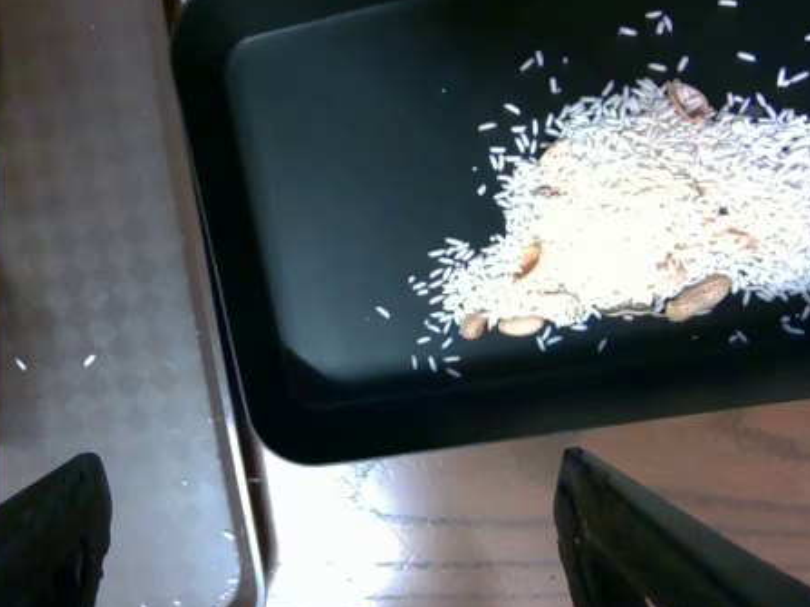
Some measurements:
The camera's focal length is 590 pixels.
The approach-axis offset between the TCP and the black tray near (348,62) is nineteen centimetres.
To line the gripper up with the black tray, it should move one centimetre to the right and five centimetres up.
